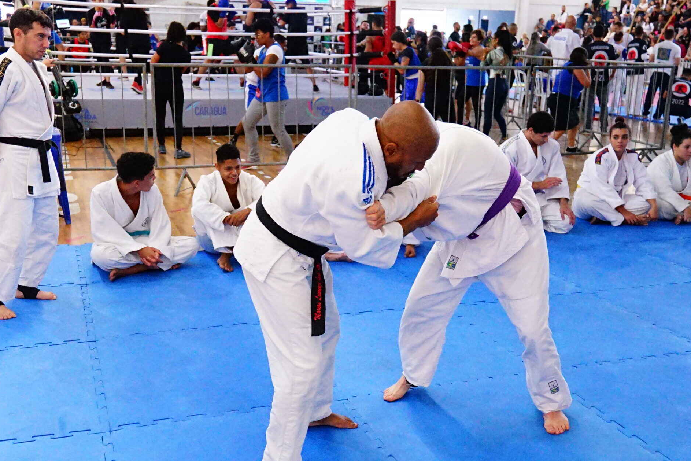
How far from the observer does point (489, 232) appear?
273cm

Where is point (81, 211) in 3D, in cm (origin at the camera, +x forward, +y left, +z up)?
(588, 222, 16)

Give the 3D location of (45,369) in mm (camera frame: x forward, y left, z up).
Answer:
(3247, 1403, -648)

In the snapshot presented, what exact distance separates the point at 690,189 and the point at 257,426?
4965 mm

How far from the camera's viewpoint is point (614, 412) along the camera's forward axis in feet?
9.91

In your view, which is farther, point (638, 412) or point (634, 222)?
point (634, 222)

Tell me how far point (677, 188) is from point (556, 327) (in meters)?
3.09

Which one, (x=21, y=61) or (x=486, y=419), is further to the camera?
(x=21, y=61)

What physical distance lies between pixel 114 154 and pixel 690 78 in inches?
389

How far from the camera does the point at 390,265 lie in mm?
2089

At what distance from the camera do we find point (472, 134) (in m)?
2.55

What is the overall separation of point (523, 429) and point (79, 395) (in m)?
1.90

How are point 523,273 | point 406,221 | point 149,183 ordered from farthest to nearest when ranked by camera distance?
point 149,183 > point 523,273 > point 406,221

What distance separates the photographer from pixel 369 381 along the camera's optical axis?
128 inches

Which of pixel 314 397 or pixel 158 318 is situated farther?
pixel 158 318

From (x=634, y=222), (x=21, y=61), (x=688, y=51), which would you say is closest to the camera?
(x=21, y=61)

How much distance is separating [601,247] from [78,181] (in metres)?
4.85

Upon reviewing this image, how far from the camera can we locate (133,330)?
370 cm

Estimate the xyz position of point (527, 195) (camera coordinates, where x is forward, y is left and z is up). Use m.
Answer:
(2.86, -0.74, 0.14)

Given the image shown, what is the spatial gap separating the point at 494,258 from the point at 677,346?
158 centimetres

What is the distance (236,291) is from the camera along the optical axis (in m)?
4.32

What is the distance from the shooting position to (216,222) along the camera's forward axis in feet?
15.5

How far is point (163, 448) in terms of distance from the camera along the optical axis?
8.77 feet
